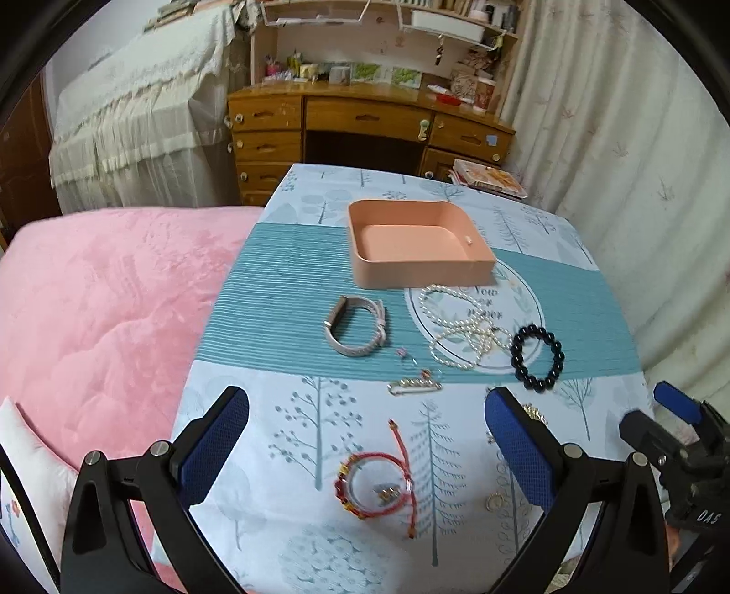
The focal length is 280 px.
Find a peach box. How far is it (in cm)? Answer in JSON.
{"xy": [404, 244], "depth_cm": 38.6}
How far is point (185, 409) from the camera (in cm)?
22.1
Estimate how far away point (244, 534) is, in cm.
16.3
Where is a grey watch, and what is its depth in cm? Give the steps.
Location: (346, 302)
Edges: (324, 326), (385, 326)
Span in the image = 385 - 324 = 61 px
True span ≈ 6.0 cm
Depth = focal length × true span / span in the image = 280 × 6.0 / 61 = 27.5 cm
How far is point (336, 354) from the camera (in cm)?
27.7
